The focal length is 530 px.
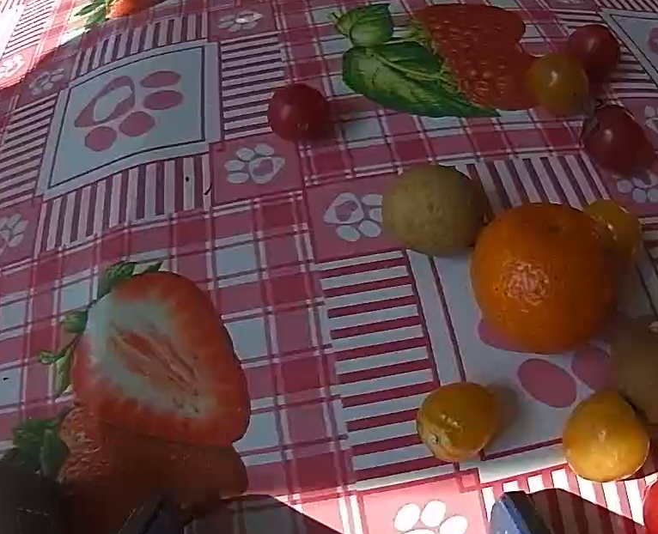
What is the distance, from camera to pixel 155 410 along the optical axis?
0.438 feet

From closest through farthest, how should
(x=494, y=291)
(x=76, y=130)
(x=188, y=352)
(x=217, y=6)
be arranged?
(x=494, y=291) < (x=188, y=352) < (x=76, y=130) < (x=217, y=6)

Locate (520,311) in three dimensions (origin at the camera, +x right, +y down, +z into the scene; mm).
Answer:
(44, 9, 116)

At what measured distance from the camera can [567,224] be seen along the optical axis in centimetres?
11.8

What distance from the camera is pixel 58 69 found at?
227 millimetres

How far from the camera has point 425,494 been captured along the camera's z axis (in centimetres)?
11.7

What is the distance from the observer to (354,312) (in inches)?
5.66

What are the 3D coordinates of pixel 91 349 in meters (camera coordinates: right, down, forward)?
(-0.070, 0.022, 0.144)

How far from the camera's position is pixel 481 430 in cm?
11.2

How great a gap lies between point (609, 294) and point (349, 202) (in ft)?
0.267

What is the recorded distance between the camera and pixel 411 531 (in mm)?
113

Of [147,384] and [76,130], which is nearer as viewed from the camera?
[147,384]

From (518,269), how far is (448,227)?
25 mm

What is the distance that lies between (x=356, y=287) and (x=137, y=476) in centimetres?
7.9

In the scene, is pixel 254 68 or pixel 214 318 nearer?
pixel 214 318

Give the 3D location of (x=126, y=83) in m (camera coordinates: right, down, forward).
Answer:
(-0.085, -0.081, 0.206)

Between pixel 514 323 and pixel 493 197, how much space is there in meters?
0.056

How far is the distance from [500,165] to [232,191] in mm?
87

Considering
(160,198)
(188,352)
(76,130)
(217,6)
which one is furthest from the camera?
(217,6)

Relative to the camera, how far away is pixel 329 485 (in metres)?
0.120

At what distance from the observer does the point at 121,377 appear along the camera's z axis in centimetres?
13.9

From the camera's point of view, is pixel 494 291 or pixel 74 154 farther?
pixel 74 154

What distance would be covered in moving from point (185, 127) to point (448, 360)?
0.125 m
